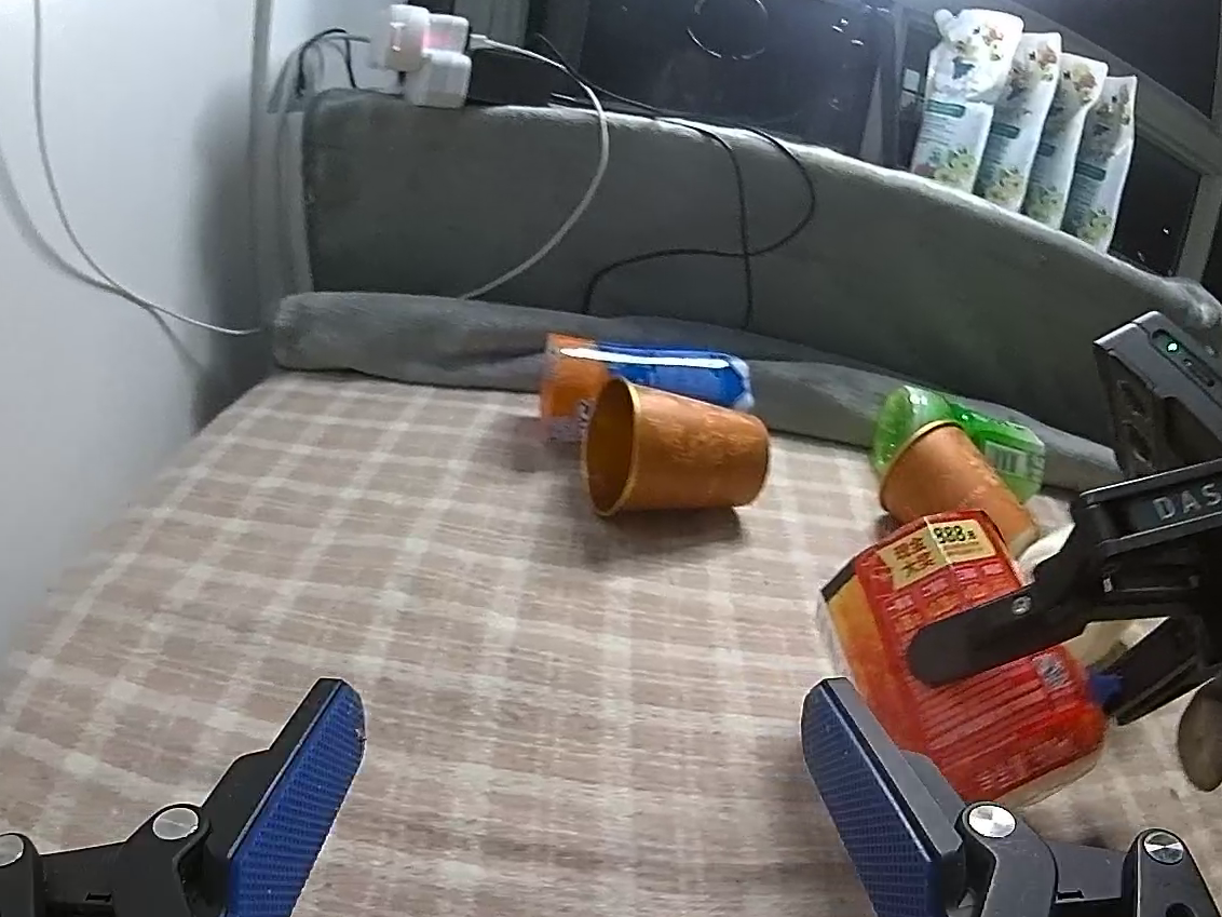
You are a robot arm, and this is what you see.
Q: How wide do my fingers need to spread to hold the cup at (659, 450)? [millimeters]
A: Around 58 mm, I'd say.
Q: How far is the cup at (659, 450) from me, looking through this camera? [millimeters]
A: The cup at (659, 450) sits about 315 mm away.
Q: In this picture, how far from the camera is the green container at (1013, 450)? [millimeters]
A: 384 mm from the camera.
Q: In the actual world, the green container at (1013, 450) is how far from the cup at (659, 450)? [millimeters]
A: Roughly 266 mm in a straight line.
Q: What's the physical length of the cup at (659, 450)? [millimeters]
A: I'd say 101 mm.
